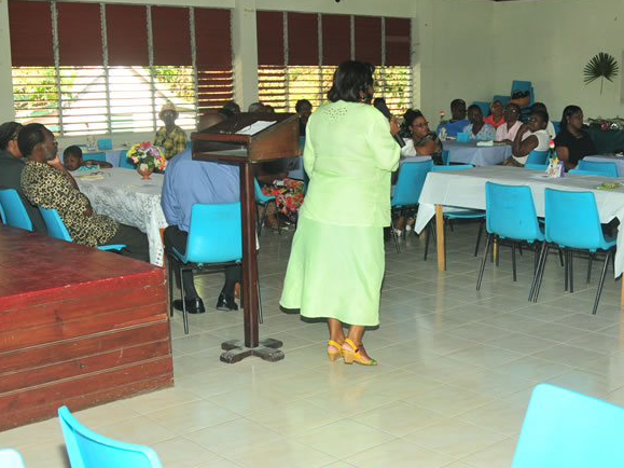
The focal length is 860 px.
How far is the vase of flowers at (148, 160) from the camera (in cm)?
677.3
